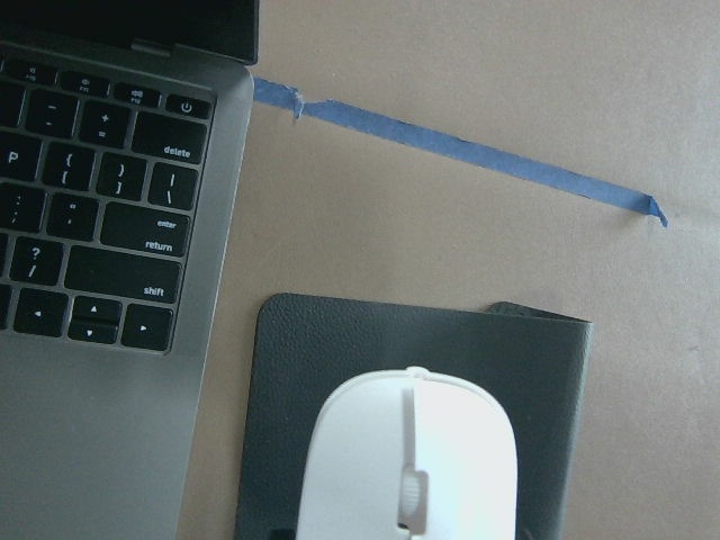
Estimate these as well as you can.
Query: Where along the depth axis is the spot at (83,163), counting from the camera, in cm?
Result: It's roughly 19.9 centimetres from the lens.
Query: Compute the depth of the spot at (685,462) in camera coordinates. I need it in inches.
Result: Somewhere near 10.4 inches.
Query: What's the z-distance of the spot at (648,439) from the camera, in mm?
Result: The depth is 260 millimetres.
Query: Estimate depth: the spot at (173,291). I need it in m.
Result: About 0.206 metres.
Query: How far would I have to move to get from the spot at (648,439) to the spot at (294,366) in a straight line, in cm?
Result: About 18.1 centimetres apart.
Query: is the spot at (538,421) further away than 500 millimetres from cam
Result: No
